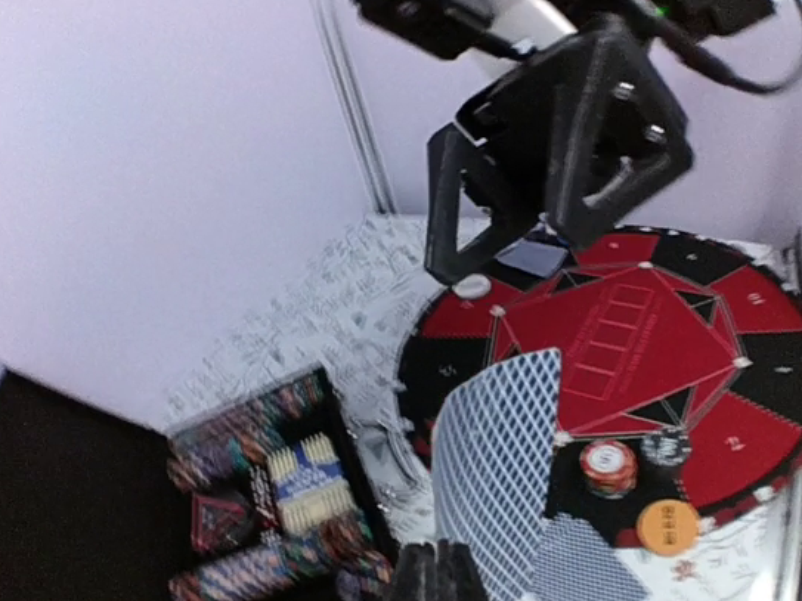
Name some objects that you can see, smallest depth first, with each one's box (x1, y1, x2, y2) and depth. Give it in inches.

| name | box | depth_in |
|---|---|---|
| orange poker chip | [637, 499, 700, 557] | 13.0 |
| black poker chip | [640, 427, 691, 471] | 14.1 |

